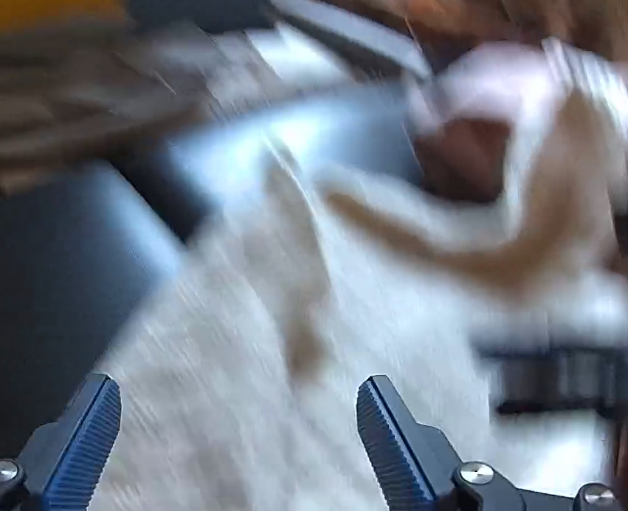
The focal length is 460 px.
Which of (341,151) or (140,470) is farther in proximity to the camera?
(341,151)

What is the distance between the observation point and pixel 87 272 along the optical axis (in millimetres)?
266

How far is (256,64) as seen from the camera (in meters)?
0.77

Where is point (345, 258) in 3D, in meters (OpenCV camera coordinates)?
(0.022, 0.002, 0.309)

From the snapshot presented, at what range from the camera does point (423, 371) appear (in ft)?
0.83

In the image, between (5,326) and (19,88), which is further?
(19,88)

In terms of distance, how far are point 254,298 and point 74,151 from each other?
1.336 ft

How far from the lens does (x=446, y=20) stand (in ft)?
3.90

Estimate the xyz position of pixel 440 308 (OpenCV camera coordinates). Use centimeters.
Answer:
(8.5, 3.5, 29.4)

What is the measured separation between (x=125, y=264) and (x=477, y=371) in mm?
233

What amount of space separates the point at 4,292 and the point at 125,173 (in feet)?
0.49

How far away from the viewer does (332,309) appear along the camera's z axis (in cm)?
27.4

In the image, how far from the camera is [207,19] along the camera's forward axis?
0.86 metres

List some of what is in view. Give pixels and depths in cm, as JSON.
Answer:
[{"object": "blurred sweater", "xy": [247, 482], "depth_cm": 18.7}]

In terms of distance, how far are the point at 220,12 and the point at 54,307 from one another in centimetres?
84.7

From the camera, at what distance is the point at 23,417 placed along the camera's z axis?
0.19 m

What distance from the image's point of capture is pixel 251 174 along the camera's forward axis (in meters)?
0.38

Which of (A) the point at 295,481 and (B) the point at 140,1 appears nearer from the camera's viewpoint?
(A) the point at 295,481
